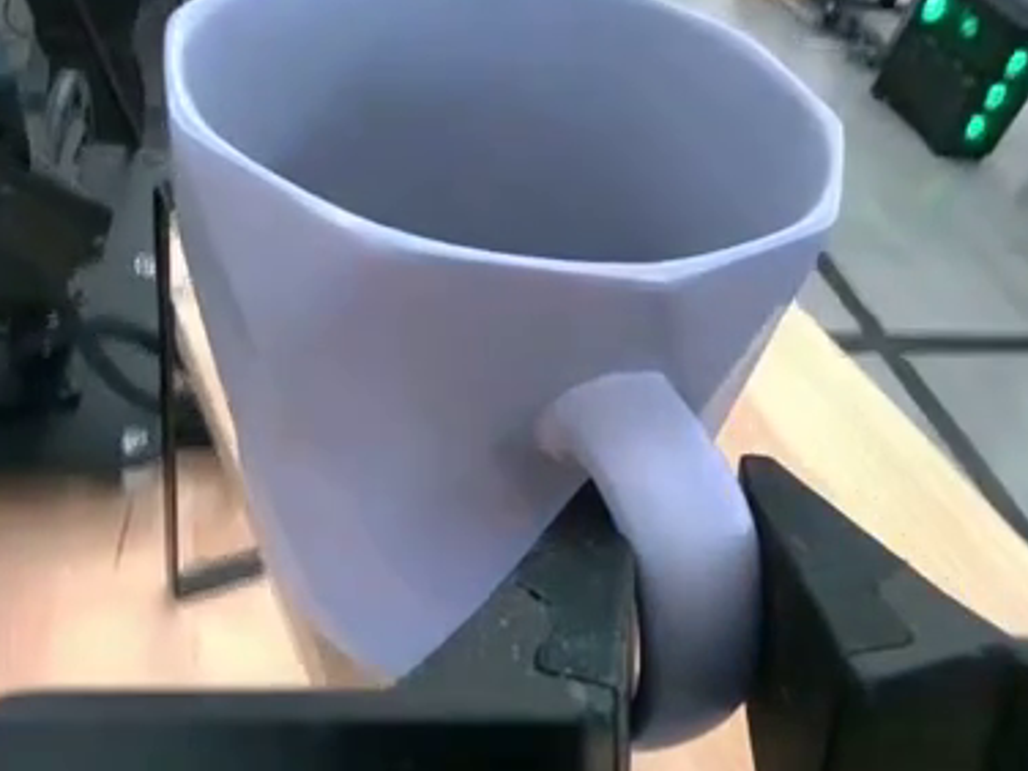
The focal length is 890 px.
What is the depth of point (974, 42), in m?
2.80
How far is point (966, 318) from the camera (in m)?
2.22
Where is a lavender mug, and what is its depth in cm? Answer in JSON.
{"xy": [482, 288], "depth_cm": 8.9}
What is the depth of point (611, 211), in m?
0.16
